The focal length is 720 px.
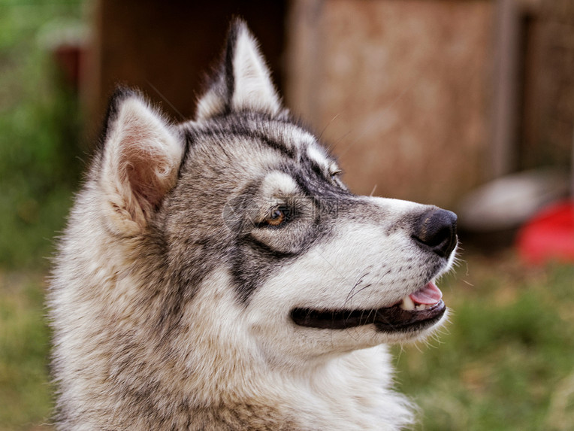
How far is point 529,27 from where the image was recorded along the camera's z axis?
852 centimetres

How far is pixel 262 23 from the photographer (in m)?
9.20

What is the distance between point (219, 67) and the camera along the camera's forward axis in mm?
3433

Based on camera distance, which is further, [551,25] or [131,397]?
[551,25]

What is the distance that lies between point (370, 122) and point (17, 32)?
642 centimetres

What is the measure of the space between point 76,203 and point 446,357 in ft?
10.6

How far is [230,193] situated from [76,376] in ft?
2.97

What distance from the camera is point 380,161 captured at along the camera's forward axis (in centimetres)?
761

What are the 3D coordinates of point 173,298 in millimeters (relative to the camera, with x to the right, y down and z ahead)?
(-415, 302, 2610)

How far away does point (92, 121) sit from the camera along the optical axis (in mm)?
8146

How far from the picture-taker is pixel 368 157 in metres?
7.57

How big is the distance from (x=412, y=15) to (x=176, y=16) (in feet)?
9.81

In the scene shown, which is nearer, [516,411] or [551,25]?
[516,411]

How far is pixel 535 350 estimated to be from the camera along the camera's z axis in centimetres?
532

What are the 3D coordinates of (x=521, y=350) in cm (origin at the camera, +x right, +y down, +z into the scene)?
(174, 100, 532)

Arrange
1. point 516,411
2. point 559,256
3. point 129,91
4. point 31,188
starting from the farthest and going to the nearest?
point 31,188, point 559,256, point 516,411, point 129,91

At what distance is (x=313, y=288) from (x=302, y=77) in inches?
191

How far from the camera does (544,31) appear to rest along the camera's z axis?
8597 mm

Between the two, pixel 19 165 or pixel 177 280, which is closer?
pixel 177 280

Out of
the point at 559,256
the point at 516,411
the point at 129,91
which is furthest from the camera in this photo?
the point at 559,256

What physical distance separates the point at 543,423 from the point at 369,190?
3474 mm

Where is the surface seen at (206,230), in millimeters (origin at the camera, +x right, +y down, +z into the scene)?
(-294, 55, 2632)

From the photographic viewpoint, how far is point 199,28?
351 inches
